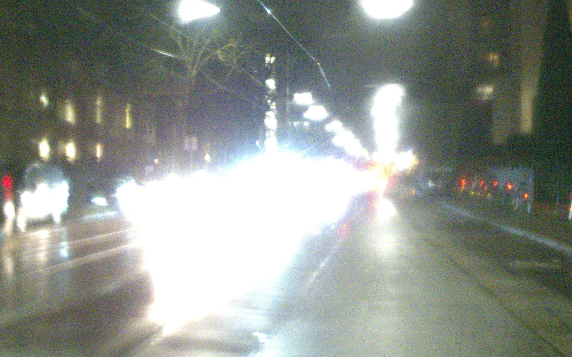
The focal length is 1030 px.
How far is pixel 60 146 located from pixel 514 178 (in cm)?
4386

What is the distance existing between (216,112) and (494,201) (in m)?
30.2

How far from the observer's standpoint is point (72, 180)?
37.8 metres

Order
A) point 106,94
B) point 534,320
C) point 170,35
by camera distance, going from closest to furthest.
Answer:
point 534,320 < point 106,94 < point 170,35

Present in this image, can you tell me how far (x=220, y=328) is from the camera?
9.99 meters

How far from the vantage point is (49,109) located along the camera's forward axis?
6335 centimetres

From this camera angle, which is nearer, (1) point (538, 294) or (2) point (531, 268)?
(1) point (538, 294)

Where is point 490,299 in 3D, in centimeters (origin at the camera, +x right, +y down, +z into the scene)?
(255, 149, 1286)

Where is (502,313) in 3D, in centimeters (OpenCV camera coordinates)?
(245, 152, 1169)

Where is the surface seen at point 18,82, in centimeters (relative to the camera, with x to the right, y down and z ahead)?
(-1536, -548, 5914)

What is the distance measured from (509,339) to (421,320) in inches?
48.4

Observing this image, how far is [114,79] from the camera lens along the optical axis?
46.5 m

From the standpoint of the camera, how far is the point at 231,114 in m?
73.3

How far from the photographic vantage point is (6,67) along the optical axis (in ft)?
185

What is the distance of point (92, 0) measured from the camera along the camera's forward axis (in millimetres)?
37397

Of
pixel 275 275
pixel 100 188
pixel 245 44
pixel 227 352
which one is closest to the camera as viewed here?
pixel 227 352

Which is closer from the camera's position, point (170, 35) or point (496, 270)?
point (496, 270)

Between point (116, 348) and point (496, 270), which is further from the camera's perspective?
point (496, 270)

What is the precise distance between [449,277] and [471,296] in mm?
2352

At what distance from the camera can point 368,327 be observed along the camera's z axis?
34.4 feet

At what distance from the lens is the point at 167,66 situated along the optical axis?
47.7m

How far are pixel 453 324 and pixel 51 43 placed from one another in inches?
1125

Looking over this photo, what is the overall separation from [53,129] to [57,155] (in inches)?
432
